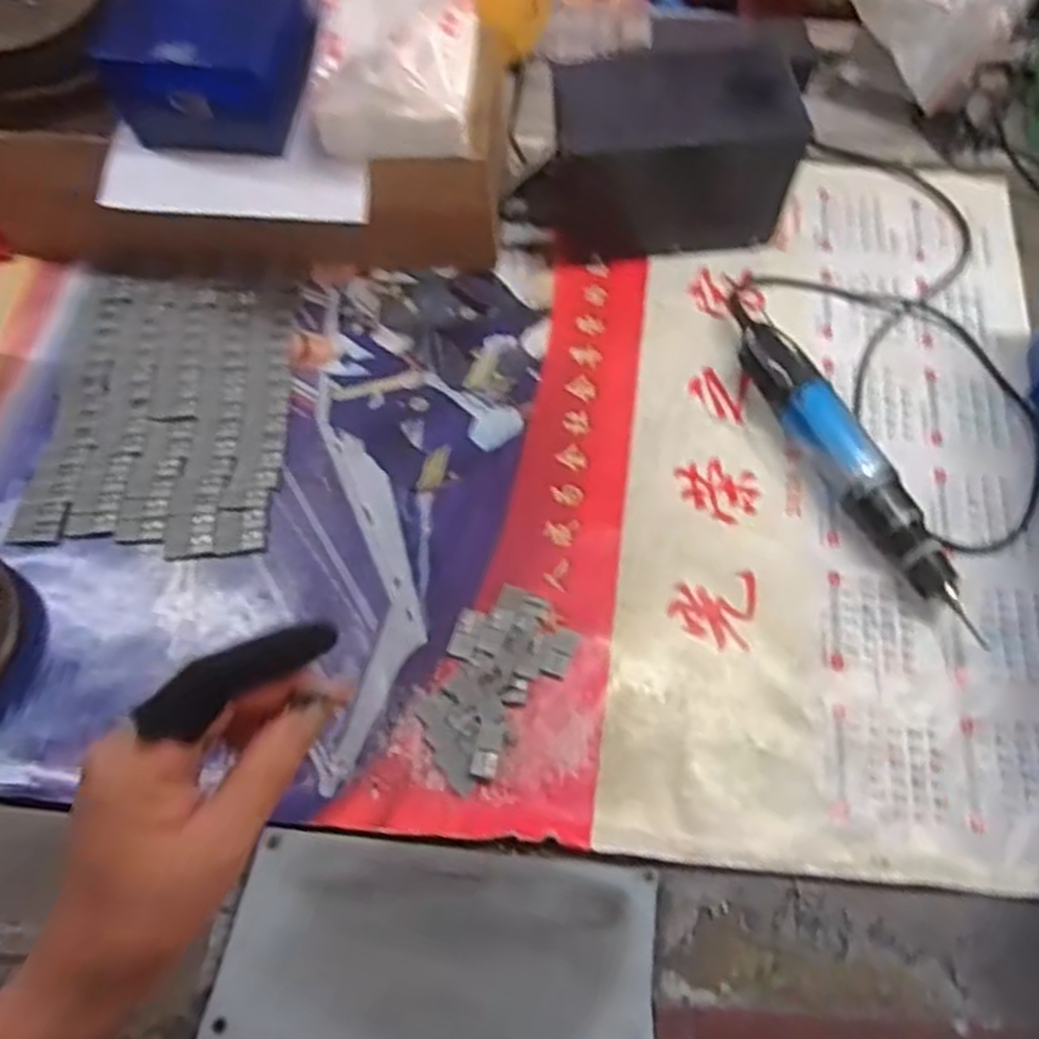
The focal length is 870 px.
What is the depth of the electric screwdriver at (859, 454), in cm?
54.7
